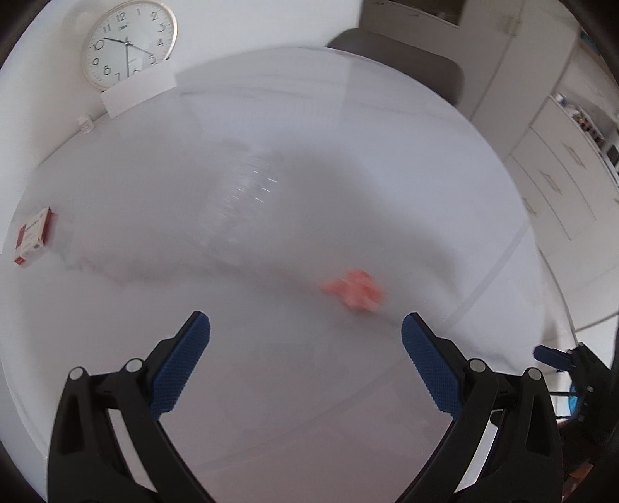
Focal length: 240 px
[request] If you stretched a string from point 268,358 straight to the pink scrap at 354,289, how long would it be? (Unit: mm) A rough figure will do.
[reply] approx 110 mm
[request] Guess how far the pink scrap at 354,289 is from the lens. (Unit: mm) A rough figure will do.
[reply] Close to 241 mm.
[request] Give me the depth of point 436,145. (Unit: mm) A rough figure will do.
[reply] 369 mm from the camera.
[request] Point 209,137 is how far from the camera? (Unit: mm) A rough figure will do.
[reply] The camera is 339 mm from point 209,137.
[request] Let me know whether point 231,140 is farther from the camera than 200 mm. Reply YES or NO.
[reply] YES.
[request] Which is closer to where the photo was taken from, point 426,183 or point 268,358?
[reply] point 268,358
